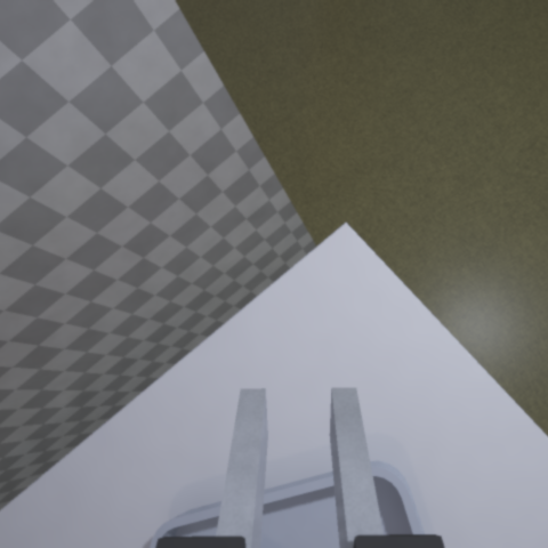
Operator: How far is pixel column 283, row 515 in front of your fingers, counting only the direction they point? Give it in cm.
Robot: Looks like 14.1 cm.
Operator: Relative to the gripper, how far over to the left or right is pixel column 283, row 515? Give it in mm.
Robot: Maybe 13 mm to the left.
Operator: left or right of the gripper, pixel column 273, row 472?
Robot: It's left for pixel column 273, row 472.
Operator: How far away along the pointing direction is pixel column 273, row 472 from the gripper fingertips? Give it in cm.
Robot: 16.9 cm.
